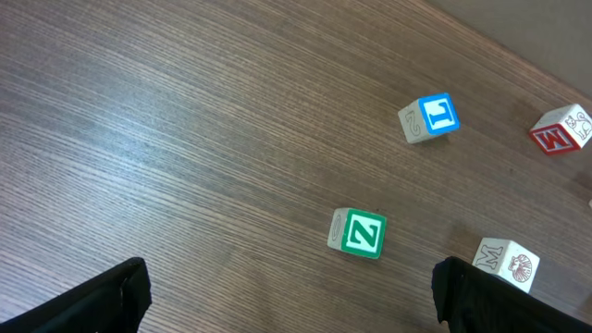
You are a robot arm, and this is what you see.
From the fingertips, how far forward (along the gripper axis) is the red-faced cube? Tell me briefly.
=> 18.1 centimeters along the approach axis.
Which direction, left or right, aligns the end effector with the red-faced cube? Tell me briefly.
=> Right, as far as I can tell.
